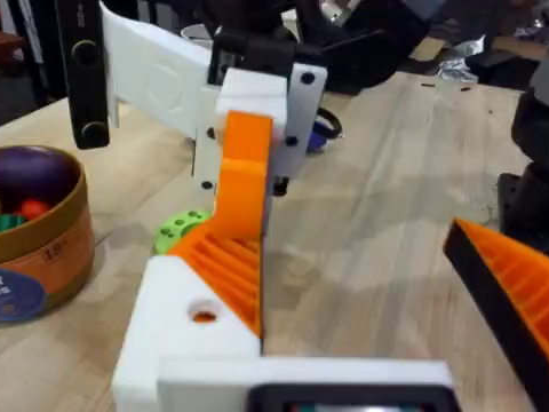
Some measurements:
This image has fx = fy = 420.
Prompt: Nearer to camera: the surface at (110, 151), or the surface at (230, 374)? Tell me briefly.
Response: Pretty sure it's the surface at (230, 374).

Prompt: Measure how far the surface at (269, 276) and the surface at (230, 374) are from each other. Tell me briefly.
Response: Just about 0.294 meters.

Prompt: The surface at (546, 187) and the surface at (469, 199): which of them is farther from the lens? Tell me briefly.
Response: The surface at (469, 199), I'd say.

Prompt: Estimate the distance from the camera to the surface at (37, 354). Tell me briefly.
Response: 0.312 meters.

